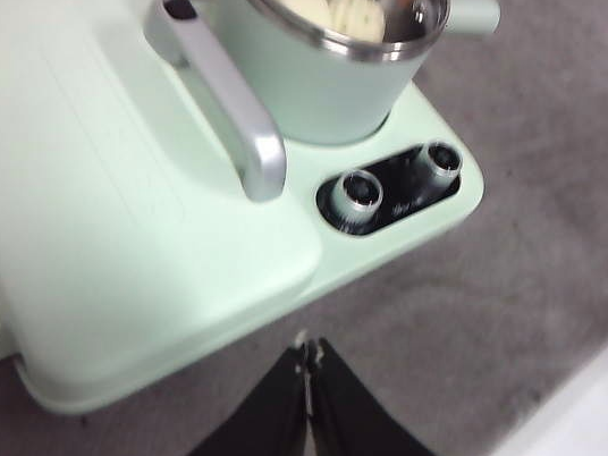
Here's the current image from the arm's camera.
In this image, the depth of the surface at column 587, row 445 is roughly 15.2 inches.
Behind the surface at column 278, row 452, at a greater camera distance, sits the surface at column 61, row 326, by 6.2 inches.
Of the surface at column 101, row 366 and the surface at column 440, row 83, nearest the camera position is the surface at column 101, row 366.
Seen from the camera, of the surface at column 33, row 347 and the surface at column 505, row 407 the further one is the surface at column 505, row 407.
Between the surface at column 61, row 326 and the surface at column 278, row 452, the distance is 7.5 inches.
